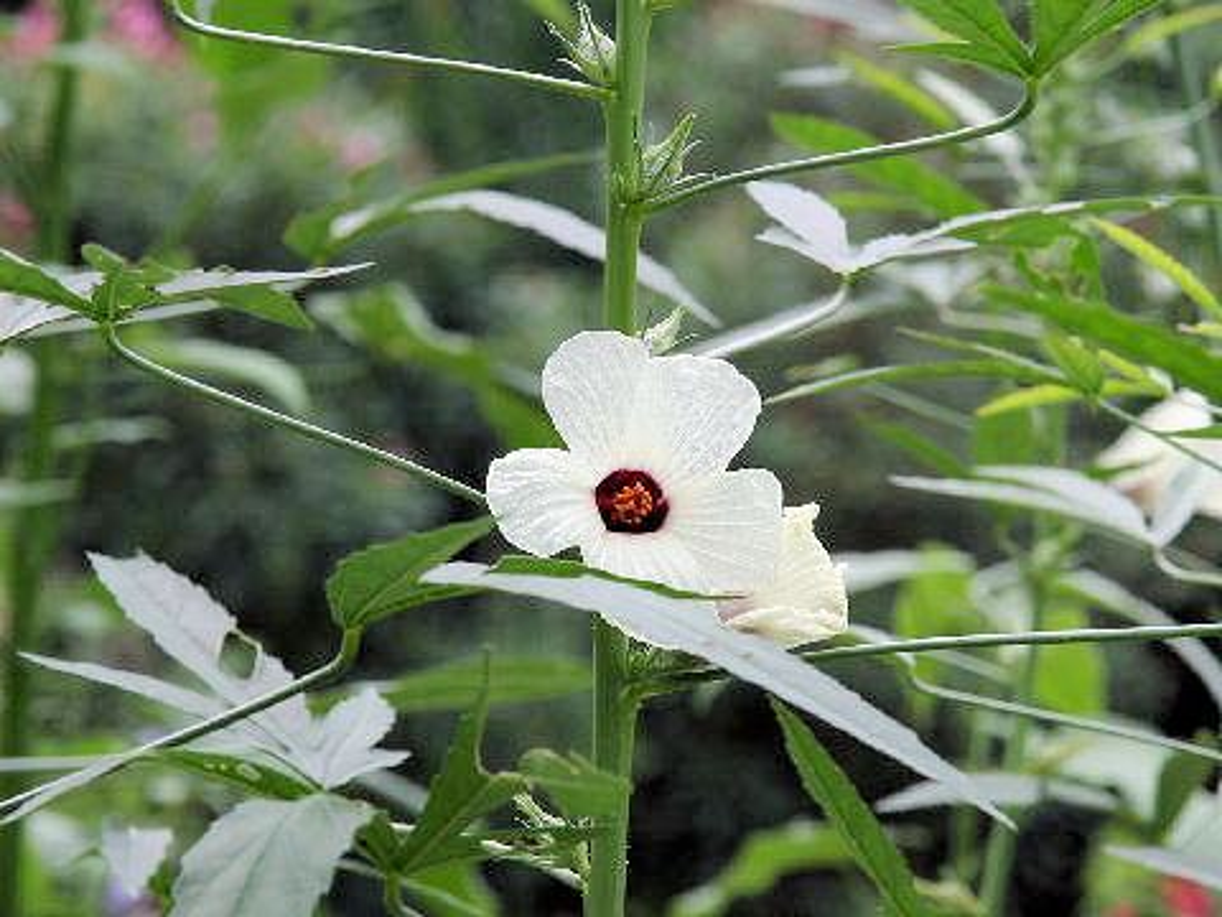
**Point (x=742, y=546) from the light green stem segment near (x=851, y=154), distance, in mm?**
118 mm

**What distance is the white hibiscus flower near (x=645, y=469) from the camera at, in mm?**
651 mm

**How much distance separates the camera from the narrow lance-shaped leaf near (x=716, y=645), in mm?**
548 mm

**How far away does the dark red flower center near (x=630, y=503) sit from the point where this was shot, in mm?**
651 mm

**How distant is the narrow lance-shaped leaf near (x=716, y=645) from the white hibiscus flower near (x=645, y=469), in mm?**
111 mm

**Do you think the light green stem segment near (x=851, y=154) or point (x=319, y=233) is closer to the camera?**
The light green stem segment near (x=851, y=154)

